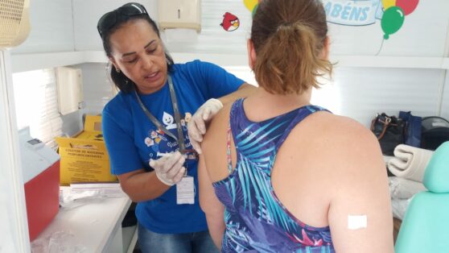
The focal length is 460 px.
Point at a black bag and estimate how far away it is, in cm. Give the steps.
Pixel: (388, 132)
Endpoints: (382, 113), (392, 155)
Size in pixels = sqrt((392 - 382)**2 + (155 - 113)**2) = 43 px
Physical size ~ 26.2 cm
Distance = focal length * physical size / size in pixels = 460 * 26.2 / 43 = 280.3 cm
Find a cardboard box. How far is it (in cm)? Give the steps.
Pixel: (84, 155)
Endpoints: (81, 181), (91, 115)
Size in pixels = sqrt((91 - 81)**2 + (181 - 115)**2) = 67 px
Physical size ~ 32.0 cm
Distance = focal length * physical size / size in pixels = 460 * 32.0 / 67 = 219.7 cm
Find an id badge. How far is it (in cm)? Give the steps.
Pixel: (185, 191)
Endpoints: (183, 203), (187, 176)
Size in pixels = sqrt((187 - 183)**2 + (203 - 176)**2) = 27 px
Physical size ~ 10.3 cm
Distance = focal length * physical size / size in pixels = 460 * 10.3 / 27 = 175.5 cm
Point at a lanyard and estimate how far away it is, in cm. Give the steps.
Pixel: (176, 118)
Endpoints: (134, 89), (184, 153)
Size in pixels = sqrt((184 - 134)**2 + (153 - 89)**2) = 81 px
Physical size ~ 29.7 cm
Distance = focal length * physical size / size in pixels = 460 * 29.7 / 81 = 168.7 cm
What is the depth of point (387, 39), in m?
2.825
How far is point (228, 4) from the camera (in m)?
2.759
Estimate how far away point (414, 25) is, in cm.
281.3
